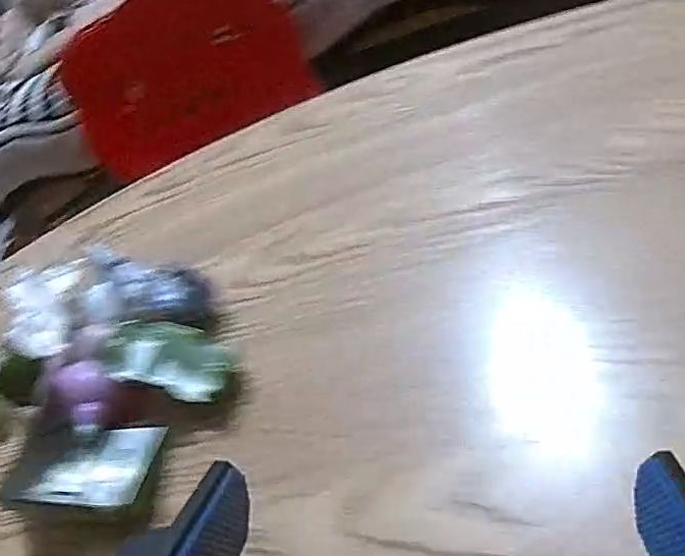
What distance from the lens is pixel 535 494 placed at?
21.7 cm

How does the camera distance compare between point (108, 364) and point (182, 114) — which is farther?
point (182, 114)

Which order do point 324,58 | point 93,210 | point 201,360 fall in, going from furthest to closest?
point 324,58, point 93,210, point 201,360

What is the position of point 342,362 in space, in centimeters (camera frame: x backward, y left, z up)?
(-30.9, 0.0, -4.1)

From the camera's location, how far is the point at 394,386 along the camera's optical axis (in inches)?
11.18

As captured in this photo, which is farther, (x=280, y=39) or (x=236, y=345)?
(x=280, y=39)

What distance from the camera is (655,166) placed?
0.304 metres

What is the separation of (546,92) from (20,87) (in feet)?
4.014

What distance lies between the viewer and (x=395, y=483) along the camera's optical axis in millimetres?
249

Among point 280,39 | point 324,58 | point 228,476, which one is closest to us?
point 228,476

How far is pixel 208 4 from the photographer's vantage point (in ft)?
2.628

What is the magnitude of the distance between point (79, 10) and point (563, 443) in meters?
1.428

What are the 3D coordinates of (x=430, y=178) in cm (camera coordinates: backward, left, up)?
(-38.1, -5.3, 6.2)

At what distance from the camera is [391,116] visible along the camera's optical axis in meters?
0.455

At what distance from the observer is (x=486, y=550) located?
0.211 m

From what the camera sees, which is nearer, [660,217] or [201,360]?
[660,217]

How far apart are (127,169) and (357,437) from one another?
2.213 feet

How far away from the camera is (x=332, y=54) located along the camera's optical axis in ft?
3.363

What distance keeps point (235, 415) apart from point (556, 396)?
164mm

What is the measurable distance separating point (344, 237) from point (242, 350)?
9.1 centimetres

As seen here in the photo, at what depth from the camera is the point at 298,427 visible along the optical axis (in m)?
0.294

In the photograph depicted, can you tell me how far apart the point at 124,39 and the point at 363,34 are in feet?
1.328

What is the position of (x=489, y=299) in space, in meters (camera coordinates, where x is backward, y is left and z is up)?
(-0.294, -0.070, -0.010)
